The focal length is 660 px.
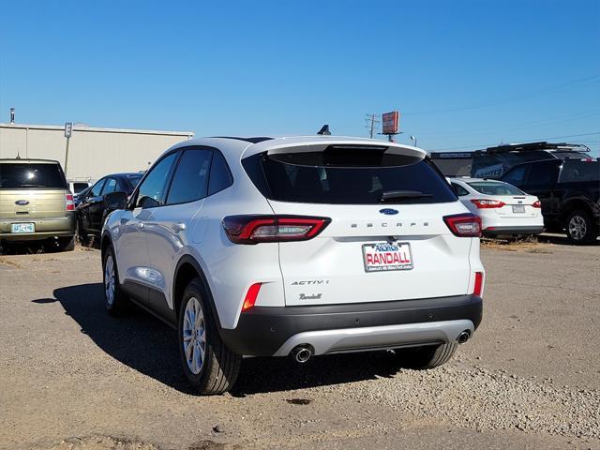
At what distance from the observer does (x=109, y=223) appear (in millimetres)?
6879

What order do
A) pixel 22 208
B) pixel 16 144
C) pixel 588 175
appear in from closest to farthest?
pixel 22 208
pixel 588 175
pixel 16 144

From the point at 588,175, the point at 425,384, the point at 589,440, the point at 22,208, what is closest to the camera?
the point at 589,440

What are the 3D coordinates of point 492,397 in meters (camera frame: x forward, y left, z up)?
(4.36, -1.26, -1.13)

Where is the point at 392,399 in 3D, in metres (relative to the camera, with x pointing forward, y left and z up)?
(4.33, -0.60, -1.14)

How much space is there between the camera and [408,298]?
409 centimetres

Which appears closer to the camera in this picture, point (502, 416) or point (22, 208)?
point (502, 416)

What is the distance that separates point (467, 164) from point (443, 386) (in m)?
27.8

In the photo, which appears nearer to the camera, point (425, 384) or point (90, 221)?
point (425, 384)

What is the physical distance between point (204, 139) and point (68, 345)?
2.18 metres

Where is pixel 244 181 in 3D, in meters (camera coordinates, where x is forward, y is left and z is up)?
(4.13, 0.35, 0.27)

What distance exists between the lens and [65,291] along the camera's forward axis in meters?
8.41

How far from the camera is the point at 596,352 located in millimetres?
5500

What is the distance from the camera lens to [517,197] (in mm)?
13344

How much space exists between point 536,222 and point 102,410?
439 inches

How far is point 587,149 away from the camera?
19641mm

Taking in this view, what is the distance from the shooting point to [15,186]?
472 inches

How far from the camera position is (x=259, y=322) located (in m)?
3.81

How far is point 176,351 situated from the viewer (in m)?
5.50

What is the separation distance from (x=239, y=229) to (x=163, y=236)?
53.1 inches

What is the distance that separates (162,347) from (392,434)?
2.52 m

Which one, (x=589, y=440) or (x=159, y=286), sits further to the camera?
(x=159, y=286)

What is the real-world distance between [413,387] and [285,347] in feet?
4.00
